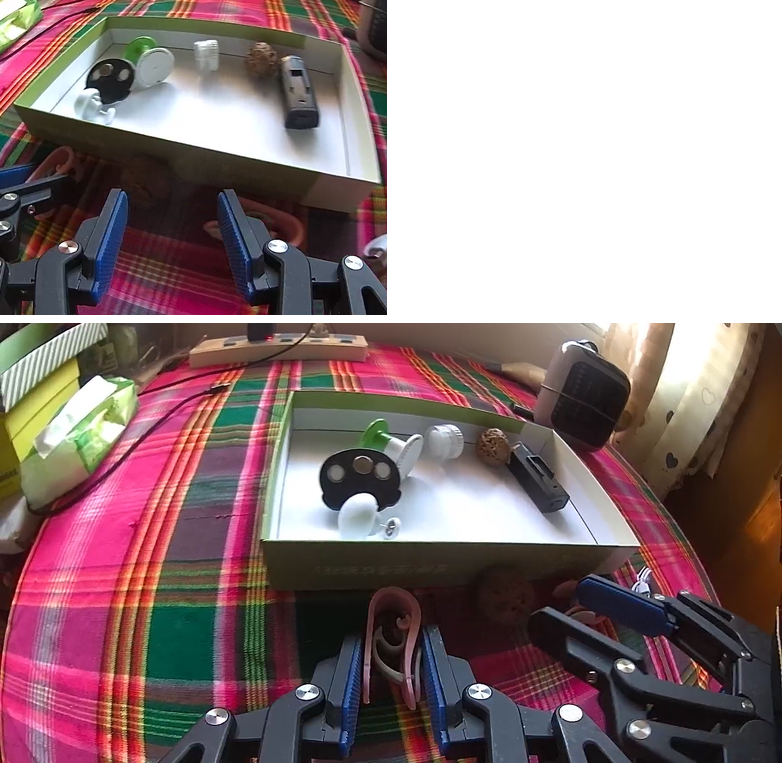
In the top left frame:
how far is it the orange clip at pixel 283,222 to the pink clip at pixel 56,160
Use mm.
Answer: 141
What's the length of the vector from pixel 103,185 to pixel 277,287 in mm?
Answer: 125
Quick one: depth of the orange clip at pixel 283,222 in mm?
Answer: 128
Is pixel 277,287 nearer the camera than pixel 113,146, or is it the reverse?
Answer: pixel 277,287
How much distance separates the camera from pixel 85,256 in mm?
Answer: 74
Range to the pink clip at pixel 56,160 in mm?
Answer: 156
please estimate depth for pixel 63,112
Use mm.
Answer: 198
